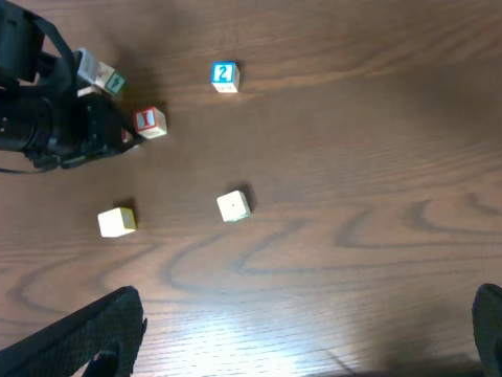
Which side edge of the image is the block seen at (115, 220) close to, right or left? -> left
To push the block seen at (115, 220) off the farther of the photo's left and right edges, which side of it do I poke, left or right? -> left
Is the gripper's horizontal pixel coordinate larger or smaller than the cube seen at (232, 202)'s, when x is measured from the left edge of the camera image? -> larger
